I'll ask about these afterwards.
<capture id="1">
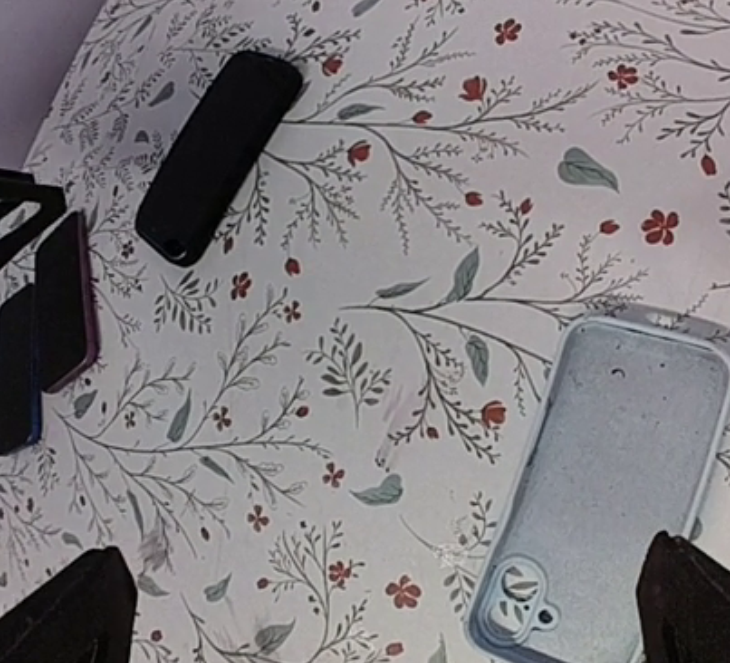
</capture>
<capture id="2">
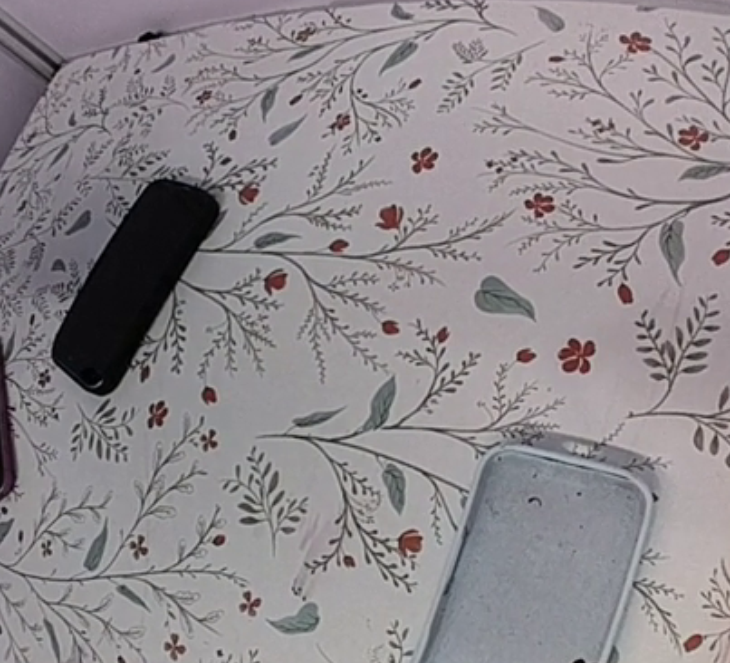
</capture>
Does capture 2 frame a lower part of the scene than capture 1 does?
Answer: no
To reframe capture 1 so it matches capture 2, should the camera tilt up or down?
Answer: up
